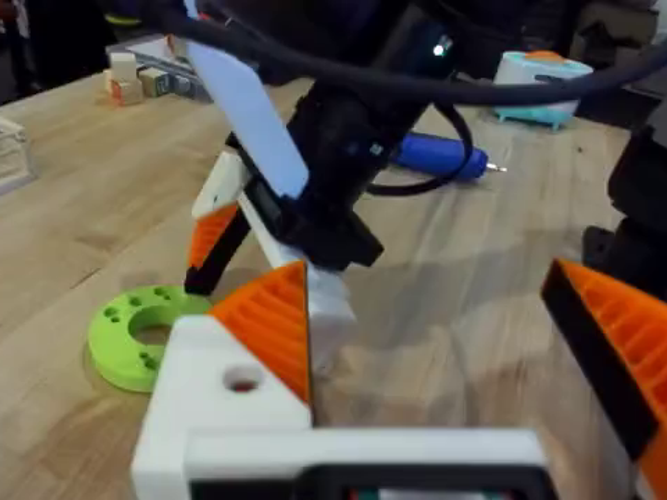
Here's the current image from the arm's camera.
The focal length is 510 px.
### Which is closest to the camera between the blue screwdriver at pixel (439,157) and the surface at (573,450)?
Going with the surface at (573,450).

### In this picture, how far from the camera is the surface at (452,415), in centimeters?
Roughly 34.6 centimeters from the viewpoint.

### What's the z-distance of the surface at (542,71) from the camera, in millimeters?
That's 761 millimeters.

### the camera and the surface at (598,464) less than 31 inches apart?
Yes

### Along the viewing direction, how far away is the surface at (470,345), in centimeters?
The camera is 40.3 centimeters from the surface at (470,345).

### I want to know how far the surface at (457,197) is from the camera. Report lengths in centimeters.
About 59.3 centimeters.

